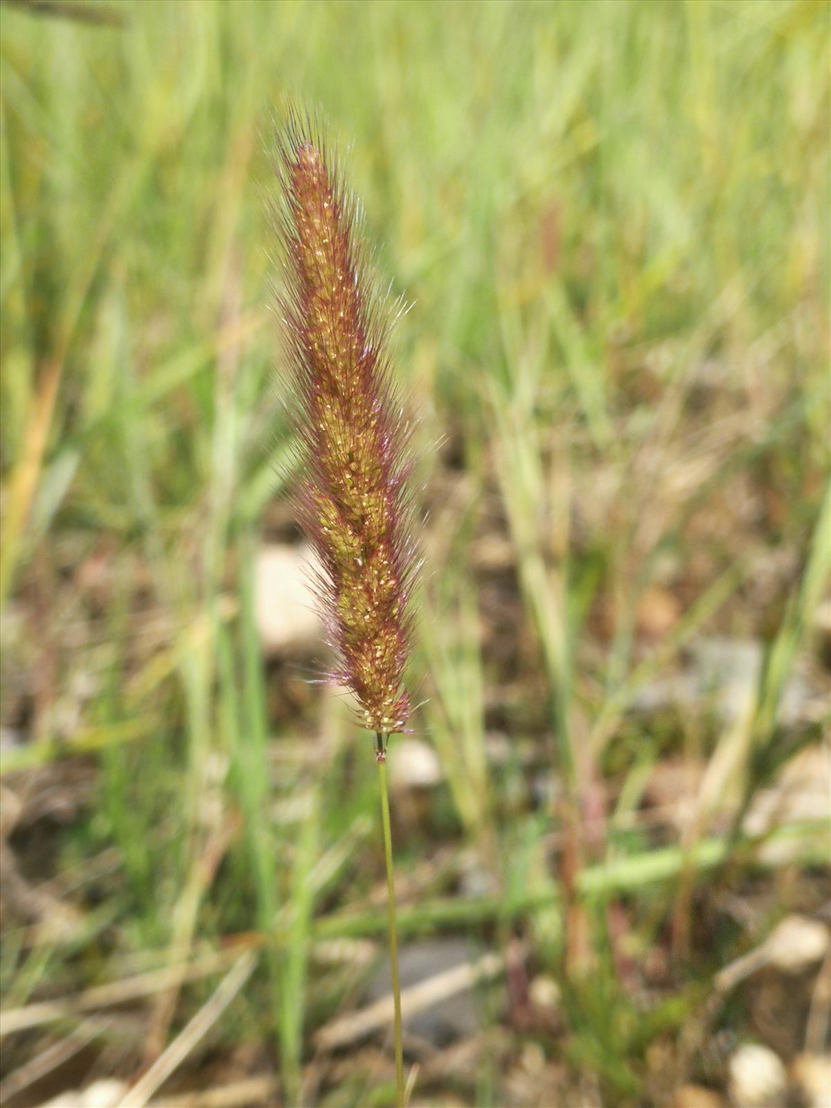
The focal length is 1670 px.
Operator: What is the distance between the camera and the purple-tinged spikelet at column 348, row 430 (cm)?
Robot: Estimated at 17.6cm.
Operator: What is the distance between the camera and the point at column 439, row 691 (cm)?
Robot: Estimated at 28.0cm.
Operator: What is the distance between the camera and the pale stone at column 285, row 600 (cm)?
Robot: Estimated at 32.8cm.
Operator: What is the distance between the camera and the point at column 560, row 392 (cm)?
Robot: Estimated at 33.8cm.
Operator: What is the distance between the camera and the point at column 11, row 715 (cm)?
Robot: Estimated at 30.4cm.
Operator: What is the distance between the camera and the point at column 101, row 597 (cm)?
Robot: Estimated at 32.8cm.
